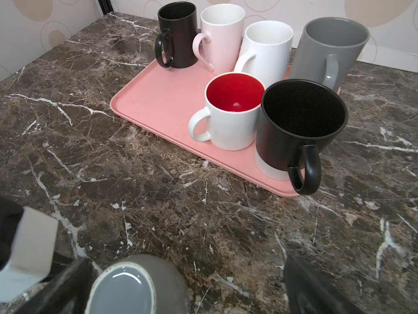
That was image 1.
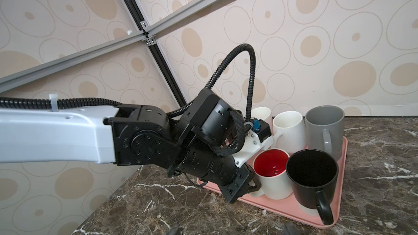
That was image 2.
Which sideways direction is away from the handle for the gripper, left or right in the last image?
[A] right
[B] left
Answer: B
